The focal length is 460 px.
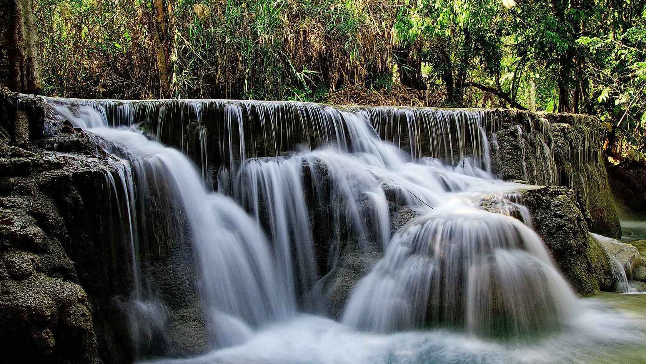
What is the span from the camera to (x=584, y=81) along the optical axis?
34.8ft

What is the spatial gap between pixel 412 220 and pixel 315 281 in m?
1.19

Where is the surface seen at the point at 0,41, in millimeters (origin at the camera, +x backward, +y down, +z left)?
(-4793, -1470, 3363)

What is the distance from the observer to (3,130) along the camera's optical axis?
3535 mm

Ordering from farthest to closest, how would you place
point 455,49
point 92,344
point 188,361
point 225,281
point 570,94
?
point 570,94 → point 455,49 → point 225,281 → point 188,361 → point 92,344

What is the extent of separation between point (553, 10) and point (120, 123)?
9319mm

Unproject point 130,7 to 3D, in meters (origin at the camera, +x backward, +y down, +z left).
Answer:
(-8.06, -3.07, 3.37)

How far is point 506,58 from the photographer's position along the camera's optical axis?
43.8 ft

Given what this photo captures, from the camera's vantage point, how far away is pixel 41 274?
2561 mm

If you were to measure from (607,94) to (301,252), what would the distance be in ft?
25.0

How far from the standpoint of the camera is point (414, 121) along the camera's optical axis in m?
6.83

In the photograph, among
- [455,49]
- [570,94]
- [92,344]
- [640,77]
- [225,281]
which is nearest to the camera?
[92,344]

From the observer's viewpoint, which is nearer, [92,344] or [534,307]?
[92,344]

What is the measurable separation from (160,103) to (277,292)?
2.45 meters

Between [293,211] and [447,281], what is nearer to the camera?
[447,281]

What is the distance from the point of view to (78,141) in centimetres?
373

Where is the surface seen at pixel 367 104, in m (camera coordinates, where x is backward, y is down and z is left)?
(-8.81, -1.49, -0.85)

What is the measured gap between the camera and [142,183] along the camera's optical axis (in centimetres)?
405

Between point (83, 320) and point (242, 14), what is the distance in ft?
21.4

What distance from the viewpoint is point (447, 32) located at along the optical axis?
9117 millimetres

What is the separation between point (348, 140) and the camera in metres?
6.15

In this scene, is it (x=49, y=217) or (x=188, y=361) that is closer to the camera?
(x=49, y=217)

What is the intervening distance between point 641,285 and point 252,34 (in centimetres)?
675
